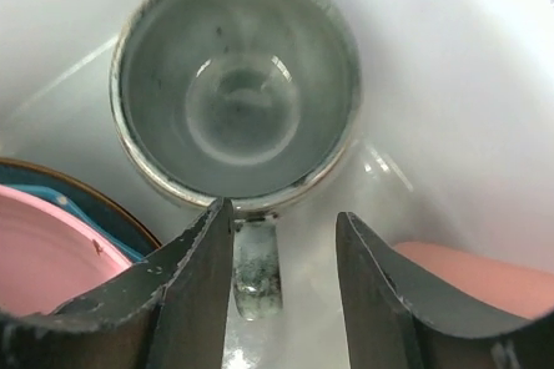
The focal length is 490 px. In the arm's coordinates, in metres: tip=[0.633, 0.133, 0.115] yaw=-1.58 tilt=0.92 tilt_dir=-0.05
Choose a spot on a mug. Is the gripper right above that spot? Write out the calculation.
Mug: pixel (276, 109)
Spot straight below the gripper: (278, 218)
Offset right in the picture ≈ 0.002 m
Offset up in the picture ≈ 0.043 m
Picture right, in the arm's axes = (cos(yaw), sin(yaw)) = (cos(-1.58), sin(-1.58)) = (-0.009, -1.000)
Picture up, in the arm's axes = (-sin(yaw), cos(yaw)) = (1.000, -0.009)
Move = offset right · picture right + offset up · picture up = 0.002 · (-0.009, -1.000) + 0.043 · (1.000, -0.009) = (0.043, -0.002) m
Goal = tip + move = (0.633, 0.133) + (0.043, -0.002) = (0.676, 0.131) m
Length of the move = √(0.043² + (-0.002)²) = 0.043 m
Lined up (within 0.02 m)? 0.043 ≥ 0.02, so no
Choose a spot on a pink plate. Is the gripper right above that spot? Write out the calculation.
Pink plate: pixel (29, 252)
Spot straight below the gripper: (278, 218)
Offset right in the picture ≈ -0.101 m
Offset up in the picture ≈ -0.016 m
Picture right, in the arm's axes = (cos(yaw), sin(yaw)) = (cos(-1.58), sin(-1.58)) = (-0.009, -1.000)
Picture up, in the arm's axes = (-sin(yaw), cos(yaw)) = (1.000, -0.009)
Move = offset right · picture right + offset up · picture up = -0.101 · (-0.009, -1.000) + (-0.016) · (1.000, -0.009) = (-0.015, 0.101) m
Goal = tip + move = (0.633, 0.133) + (-0.015, 0.101) = (0.618, 0.234) m
Length of the move = √((-0.015)² + 0.101²) = 0.102 m
Lined up (within 0.02 m)? 0.102 ≥ 0.02, so no
